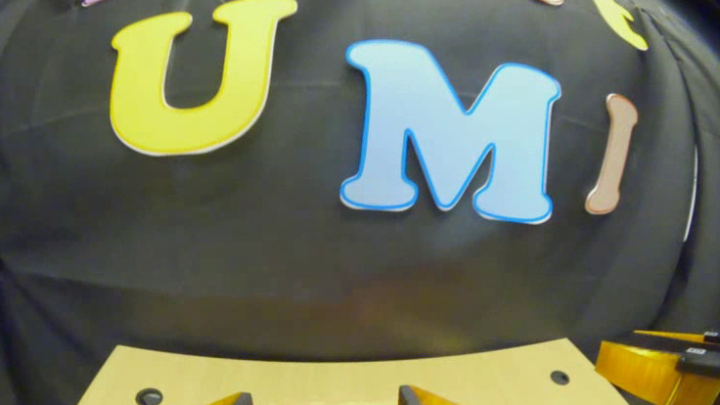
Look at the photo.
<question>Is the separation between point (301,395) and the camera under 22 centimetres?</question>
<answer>No.</answer>
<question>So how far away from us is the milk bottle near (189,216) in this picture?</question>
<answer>Can't see any milk bottle.</answer>
